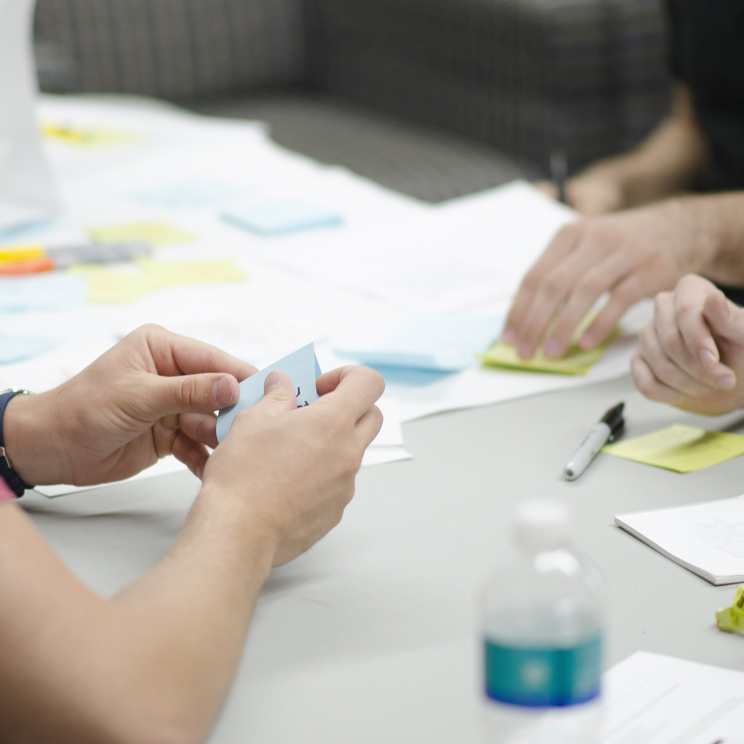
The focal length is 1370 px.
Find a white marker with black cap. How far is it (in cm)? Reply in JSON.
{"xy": [596, 441], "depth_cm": 91.1}
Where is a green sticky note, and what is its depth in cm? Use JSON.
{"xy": [547, 364], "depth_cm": 104.0}
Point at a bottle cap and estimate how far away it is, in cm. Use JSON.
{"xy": [541, 523], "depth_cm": 61.9}
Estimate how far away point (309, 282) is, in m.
1.21
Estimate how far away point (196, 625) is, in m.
0.71
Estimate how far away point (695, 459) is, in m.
0.90
